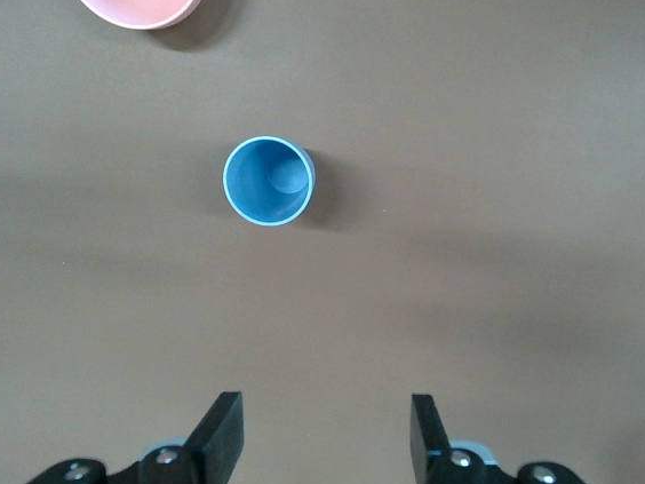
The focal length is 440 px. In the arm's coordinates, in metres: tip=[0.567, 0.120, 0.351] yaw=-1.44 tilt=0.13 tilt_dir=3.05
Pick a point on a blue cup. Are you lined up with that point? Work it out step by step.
Blue cup: pixel (268, 169)
Spot straight below the gripper: (354, 233)
Gap right in the image: about -0.094 m
Gap up in the image: about 0.072 m
Image right, in the arm's axes = (cos(yaw), sin(yaw)) = (cos(-1.44), sin(-1.44)) = (0.130, -0.991)
Image up, in the arm's axes = (-sin(yaw), cos(yaw)) = (0.991, 0.130)
Move = gap right * image right + gap up * image up = -0.094 * (0.130, -0.991) + 0.072 * (0.991, 0.130) = (0.059, 0.103) m
New position = tip + move = (0.567, 0.120) + (0.059, 0.103) = (0.626, 0.223) m
Length of the move = sqrt(0.059^2 + 0.103^2) = 0.119 m
Lined up (within 0.02 m)? 0.119 >= 0.02, so no
